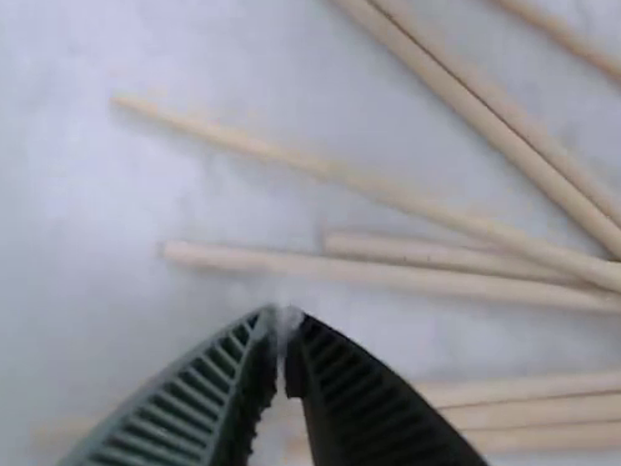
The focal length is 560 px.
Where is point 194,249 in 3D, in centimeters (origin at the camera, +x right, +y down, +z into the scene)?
(-2.9, 0.4, 14.1)

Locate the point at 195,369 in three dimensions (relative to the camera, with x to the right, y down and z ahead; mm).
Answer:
(-21, 25, 104)

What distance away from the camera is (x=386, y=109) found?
14.9 centimetres

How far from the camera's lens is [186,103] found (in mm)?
149

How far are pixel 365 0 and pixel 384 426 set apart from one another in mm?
114

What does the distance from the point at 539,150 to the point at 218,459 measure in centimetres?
10.8

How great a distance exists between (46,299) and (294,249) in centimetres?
6.2

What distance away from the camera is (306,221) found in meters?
0.143

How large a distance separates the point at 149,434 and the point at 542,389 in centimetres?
9.2

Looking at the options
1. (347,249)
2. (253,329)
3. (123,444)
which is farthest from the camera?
(347,249)

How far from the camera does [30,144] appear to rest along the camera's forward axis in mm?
147

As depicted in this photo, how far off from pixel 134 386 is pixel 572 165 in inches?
4.74

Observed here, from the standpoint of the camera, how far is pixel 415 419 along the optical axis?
92 millimetres

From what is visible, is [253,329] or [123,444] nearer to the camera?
[123,444]

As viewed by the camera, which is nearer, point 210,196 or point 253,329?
point 253,329

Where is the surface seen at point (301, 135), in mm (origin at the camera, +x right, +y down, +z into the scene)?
(-2, -26, 148)

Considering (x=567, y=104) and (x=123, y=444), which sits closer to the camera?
(x=123, y=444)

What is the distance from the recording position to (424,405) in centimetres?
9.5

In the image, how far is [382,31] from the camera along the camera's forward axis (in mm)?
152

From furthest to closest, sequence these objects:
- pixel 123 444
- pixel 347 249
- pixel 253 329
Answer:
pixel 347 249, pixel 253 329, pixel 123 444

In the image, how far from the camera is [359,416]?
0.094 meters

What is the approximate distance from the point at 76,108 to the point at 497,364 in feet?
0.408

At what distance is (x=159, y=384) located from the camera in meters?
0.099
